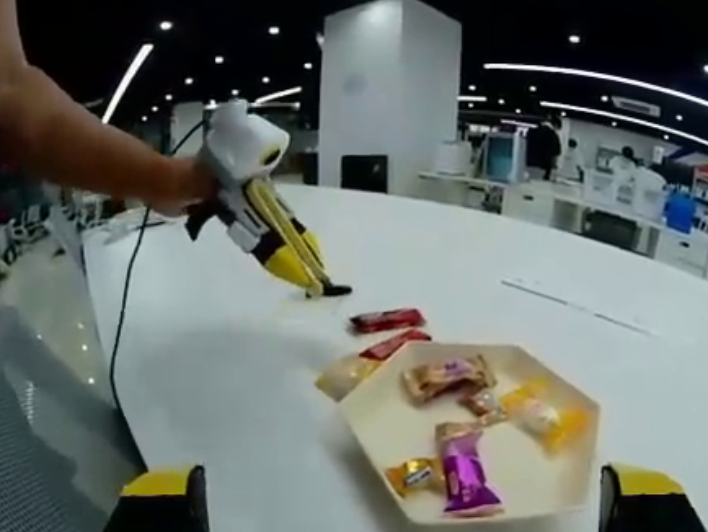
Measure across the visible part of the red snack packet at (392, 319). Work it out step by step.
Actual size ≈ 9.1 cm
Edges: (351, 325), (421, 316)
Apparent size = √((421 - 351)² + (325 - 316)²) = 71 px
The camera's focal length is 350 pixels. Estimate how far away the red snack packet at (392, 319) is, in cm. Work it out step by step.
Distance = focal length · actual size / apparent size = 350 · 9.1 / 71 = 44.9 cm
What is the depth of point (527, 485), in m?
0.226
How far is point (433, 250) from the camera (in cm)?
74.6
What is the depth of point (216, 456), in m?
0.233
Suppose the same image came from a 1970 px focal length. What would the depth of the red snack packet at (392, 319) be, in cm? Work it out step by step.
Distance = focal length · actual size / apparent size = 1970 · 9.1 / 71 = 252.5 cm
